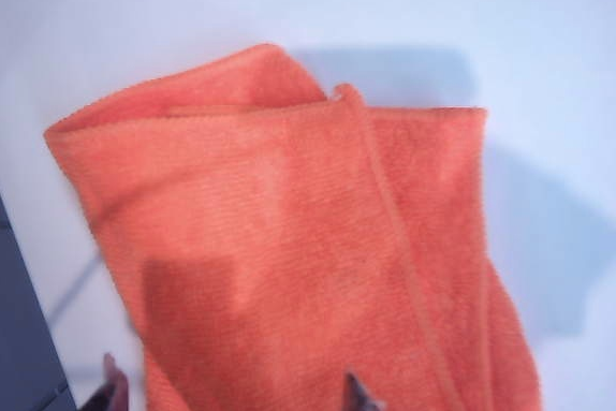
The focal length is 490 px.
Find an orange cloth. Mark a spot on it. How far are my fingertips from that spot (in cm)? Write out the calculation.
Where the fingertips would meet: pixel (233, 379), depth ≈ 9.6 cm
Orange cloth: pixel (282, 254), depth ≈ 17.4 cm
Forward = object depth − fingertip depth = 17.4 − 9.6 = 7.8 cm
Right of the fingertips ≈ 1.0 cm
Down from the fingertips ≈ -1.4 cm
Straight-line distance = √(forward² + right² + down²) = √(7.8² + 1.0² + (-1.4)²) = 8.0 cm
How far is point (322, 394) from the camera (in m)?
0.172
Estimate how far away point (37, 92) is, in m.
0.223
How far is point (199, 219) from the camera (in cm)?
16.3
